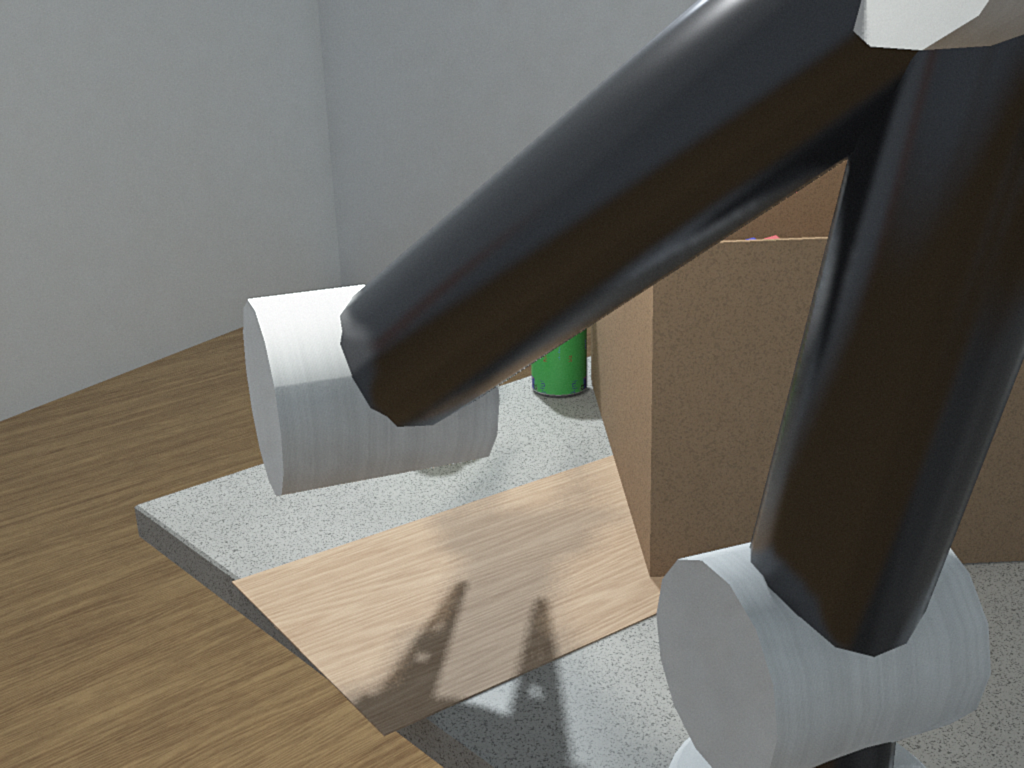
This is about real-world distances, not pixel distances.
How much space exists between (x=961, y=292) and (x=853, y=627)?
14.1 cm

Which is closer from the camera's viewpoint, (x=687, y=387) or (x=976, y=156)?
(x=976, y=156)

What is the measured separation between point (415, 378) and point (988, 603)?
0.425 meters

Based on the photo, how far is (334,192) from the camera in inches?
185.67

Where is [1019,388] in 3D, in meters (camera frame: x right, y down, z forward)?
(0.314, 0.003, 0.693)

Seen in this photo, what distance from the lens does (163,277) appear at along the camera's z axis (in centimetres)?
394.9

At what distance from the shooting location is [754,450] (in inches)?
27.60

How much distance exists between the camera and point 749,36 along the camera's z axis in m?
0.329

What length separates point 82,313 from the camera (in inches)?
144.20

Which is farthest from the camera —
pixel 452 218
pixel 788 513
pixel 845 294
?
pixel 452 218

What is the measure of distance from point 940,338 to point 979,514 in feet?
1.409

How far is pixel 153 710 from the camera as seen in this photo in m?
2.024

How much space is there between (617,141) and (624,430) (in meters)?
0.483

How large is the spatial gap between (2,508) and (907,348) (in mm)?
2899

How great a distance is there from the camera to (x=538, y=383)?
105.3cm

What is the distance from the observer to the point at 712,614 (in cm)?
43.9

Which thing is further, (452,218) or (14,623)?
(14,623)

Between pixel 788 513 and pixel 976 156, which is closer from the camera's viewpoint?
pixel 976 156

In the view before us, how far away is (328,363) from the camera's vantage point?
478 mm

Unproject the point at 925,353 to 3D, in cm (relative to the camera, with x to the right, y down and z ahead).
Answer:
(12.7, -0.9, 34.4)

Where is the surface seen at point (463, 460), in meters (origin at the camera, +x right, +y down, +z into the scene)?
(-0.023, 0.036, 0.526)

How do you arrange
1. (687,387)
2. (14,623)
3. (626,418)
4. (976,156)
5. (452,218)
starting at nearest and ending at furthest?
(976,156) → (452,218) → (687,387) → (626,418) → (14,623)

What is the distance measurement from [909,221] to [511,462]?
609 mm
